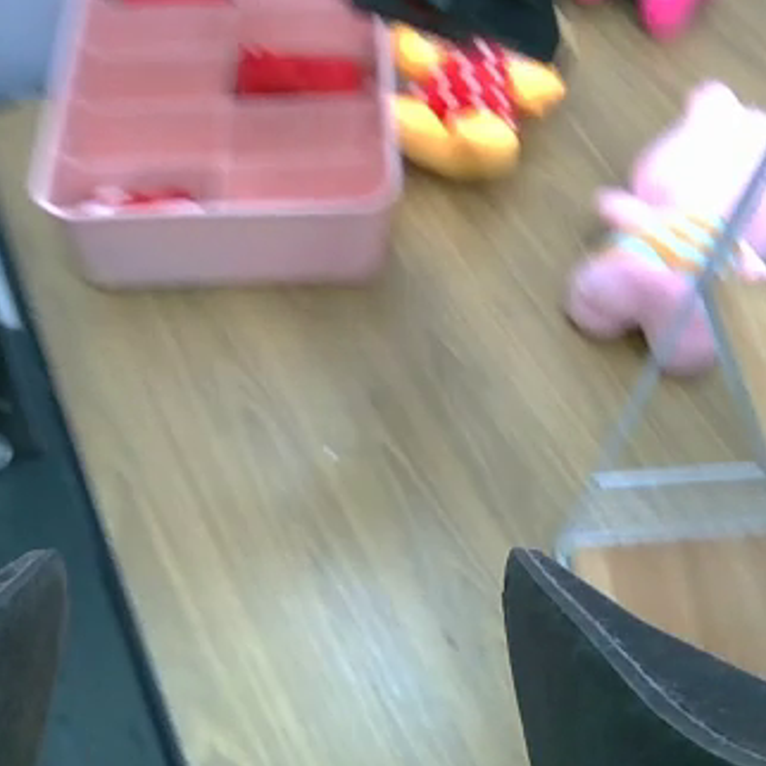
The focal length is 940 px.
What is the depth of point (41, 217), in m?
0.710
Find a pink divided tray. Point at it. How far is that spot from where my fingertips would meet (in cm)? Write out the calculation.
Where the fingertips would meet: at (282, 571), depth ≈ 14.9 cm
Pink divided tray: at (296, 174), depth ≈ 64.7 cm
Ahead = object depth - fingertip depth = 64.7 - 14.9 = 49.8 cm
Right of the fingertips ≈ -1.1 cm
Down from the fingertips ≈ -20.8 cm
Straight-line distance = √(ahead² + right² + down²) = √(49.8² + (-1.1)² + (-20.8)²) = 54.0 cm
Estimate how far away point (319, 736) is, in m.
0.508
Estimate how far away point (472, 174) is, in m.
0.691
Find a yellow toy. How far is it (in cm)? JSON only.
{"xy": [465, 103], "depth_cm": 67.2}
